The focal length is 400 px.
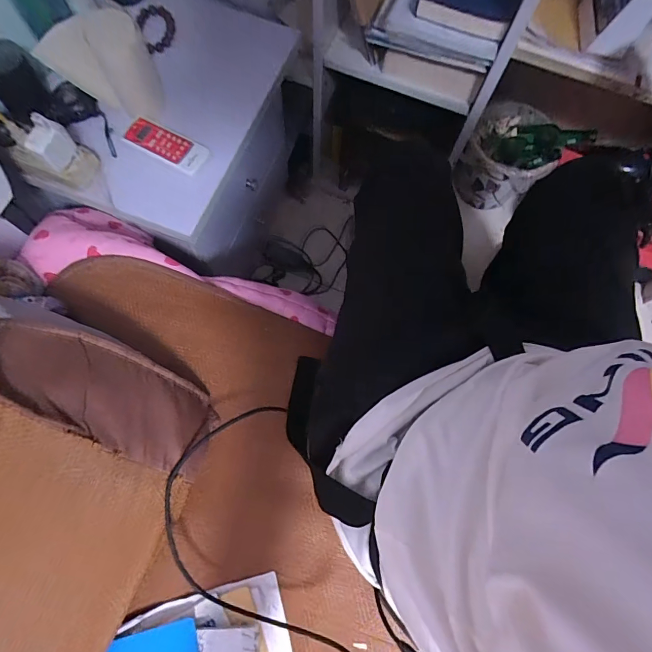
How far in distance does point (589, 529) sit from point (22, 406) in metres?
0.454

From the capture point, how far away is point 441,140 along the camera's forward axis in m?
0.840

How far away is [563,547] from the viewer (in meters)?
0.141

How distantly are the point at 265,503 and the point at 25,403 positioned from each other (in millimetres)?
292

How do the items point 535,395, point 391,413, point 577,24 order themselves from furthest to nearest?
point 577,24 → point 391,413 → point 535,395

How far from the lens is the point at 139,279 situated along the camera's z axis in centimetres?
57.1

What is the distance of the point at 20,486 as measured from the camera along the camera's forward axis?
1.327 feet

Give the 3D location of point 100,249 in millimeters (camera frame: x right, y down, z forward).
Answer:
(-324, -110, 578)

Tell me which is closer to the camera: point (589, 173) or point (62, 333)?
point (62, 333)

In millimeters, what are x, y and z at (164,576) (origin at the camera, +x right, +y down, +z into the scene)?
(-201, 312, 503)

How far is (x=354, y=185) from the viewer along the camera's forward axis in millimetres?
1156

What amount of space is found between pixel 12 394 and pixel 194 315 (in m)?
0.231

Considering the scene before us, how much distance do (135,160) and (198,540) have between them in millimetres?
547

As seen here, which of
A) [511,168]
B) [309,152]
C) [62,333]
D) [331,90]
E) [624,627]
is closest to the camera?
[624,627]

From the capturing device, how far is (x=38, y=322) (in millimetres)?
435

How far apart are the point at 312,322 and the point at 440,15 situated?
519mm

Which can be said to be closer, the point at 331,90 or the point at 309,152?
the point at 331,90

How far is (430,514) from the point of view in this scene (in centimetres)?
27.8

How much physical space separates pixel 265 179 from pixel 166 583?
2.900ft

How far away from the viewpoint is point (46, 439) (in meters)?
0.399

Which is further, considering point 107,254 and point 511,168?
point 511,168

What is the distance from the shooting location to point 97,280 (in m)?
0.560

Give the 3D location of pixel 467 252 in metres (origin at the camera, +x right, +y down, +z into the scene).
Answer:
(0.440, -0.229, 1.251)
